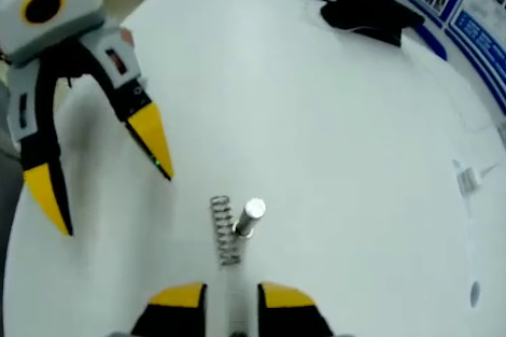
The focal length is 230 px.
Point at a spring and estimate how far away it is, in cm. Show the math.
Pixel: (221, 208)
Endpoints: (219, 196), (230, 265)
Span in the image = √((230 - 219)² + (265 - 196)²) = 70 px
Physical span ≈ 5.5 cm
Distance from the camera = focal length · physical span / span in the image = 230 · 5.5 / 70 = 18.1 cm
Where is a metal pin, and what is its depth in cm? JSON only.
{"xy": [254, 210], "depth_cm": 12.0}
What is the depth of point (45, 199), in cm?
10.8
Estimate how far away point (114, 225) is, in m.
0.163
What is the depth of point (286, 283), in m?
0.156
